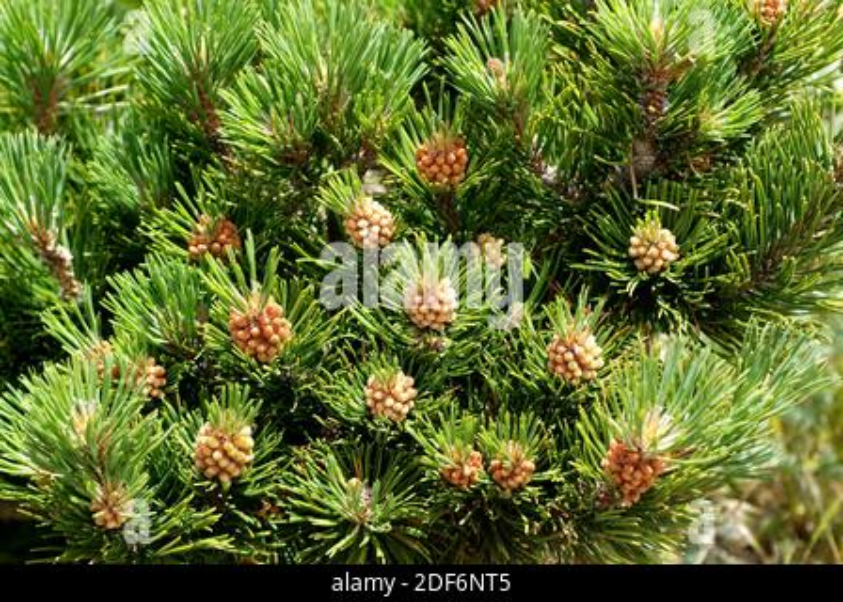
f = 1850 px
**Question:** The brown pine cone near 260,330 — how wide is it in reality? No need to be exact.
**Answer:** ~3 cm

